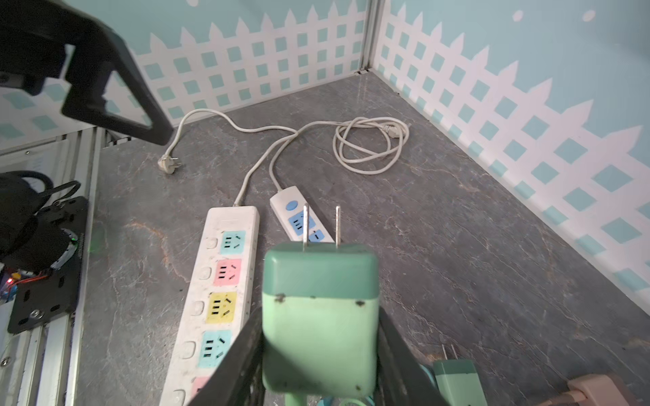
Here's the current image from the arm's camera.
Looking through the camera, the spot at pixel (x=125, y=286) is about 0.33 m away.
From the camera's viewpoint, the closer of the spot at pixel (x=539, y=132) and the spot at pixel (x=579, y=25) is the spot at pixel (x=579, y=25).
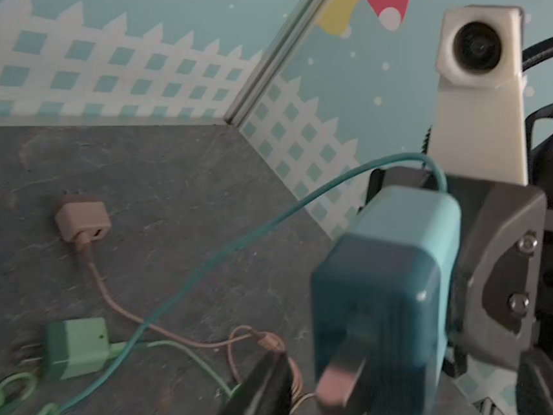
Looking through the camera, the spot at pixel (x=517, y=276) is about 0.14 m away.
From the camera's viewpoint, the closer of the spot at pixel (x=439, y=125) and the spot at pixel (x=422, y=22) is the spot at pixel (x=439, y=125).
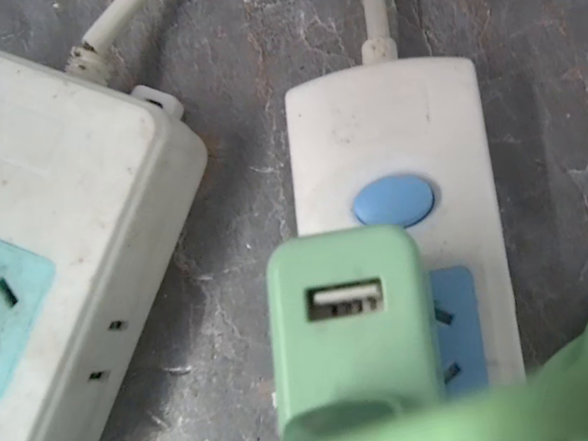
Looking through the camera, the spot at pixel (x=110, y=98) is about 0.16 m away.
From the camera's viewpoint, the closer of the spot at pixel (x=48, y=12) and the spot at pixel (x=457, y=263) is the spot at pixel (x=457, y=263).
